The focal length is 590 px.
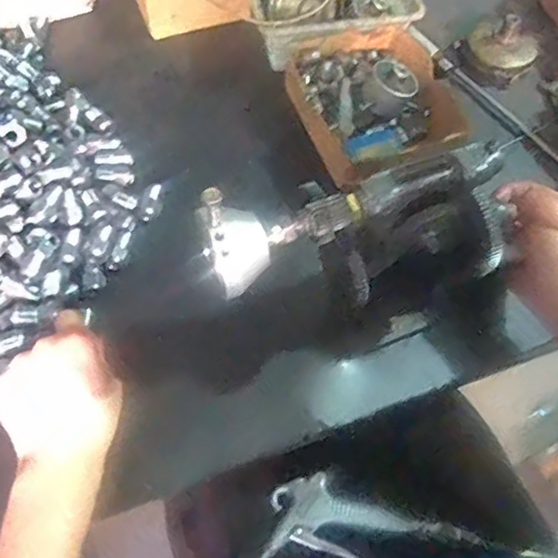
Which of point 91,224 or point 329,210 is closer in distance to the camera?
point 329,210

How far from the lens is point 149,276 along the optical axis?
509 millimetres

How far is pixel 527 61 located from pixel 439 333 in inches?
12.62

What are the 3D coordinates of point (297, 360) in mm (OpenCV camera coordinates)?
(15, 67, 490)

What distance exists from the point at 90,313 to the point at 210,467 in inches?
6.04

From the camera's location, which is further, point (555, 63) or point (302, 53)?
point (555, 63)

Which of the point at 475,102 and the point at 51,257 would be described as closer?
the point at 51,257

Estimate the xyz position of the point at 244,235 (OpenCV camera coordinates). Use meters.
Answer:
(-0.019, -0.024, 0.325)

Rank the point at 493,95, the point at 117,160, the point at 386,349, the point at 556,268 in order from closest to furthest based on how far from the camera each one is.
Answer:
the point at 556,268, the point at 386,349, the point at 117,160, the point at 493,95

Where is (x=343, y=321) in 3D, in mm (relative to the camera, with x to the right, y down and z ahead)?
(54, 35, 503)

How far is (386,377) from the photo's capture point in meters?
0.492

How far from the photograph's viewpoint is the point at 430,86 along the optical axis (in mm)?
592

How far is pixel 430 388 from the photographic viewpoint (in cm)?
49.4

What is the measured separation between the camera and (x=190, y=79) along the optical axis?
2.080ft

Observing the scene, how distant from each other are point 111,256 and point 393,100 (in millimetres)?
305

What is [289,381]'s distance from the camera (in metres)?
0.483

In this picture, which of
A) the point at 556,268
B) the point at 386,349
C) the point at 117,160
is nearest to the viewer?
the point at 556,268

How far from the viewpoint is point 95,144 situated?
557 mm

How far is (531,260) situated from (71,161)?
39.1 cm

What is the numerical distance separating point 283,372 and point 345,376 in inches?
1.99

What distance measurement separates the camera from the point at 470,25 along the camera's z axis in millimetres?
745

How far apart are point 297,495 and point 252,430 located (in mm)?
133

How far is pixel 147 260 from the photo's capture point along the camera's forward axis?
0.513m
